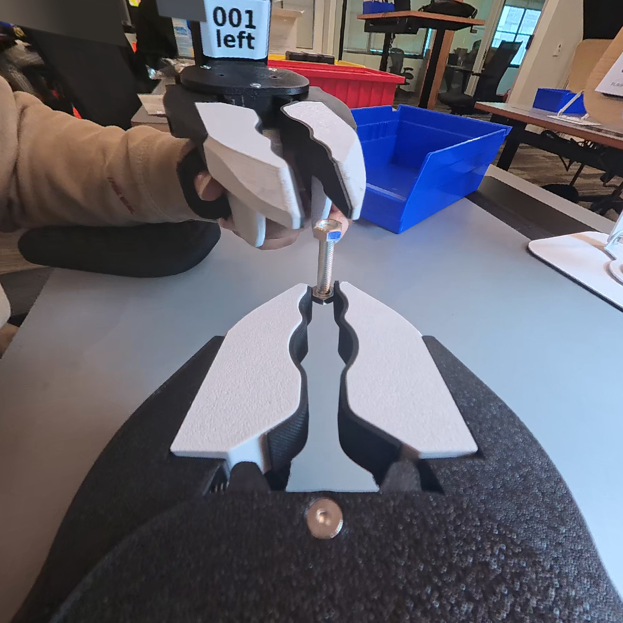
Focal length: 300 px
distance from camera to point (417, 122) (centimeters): 55.9
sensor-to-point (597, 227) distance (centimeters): 44.5
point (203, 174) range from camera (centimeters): 14.8
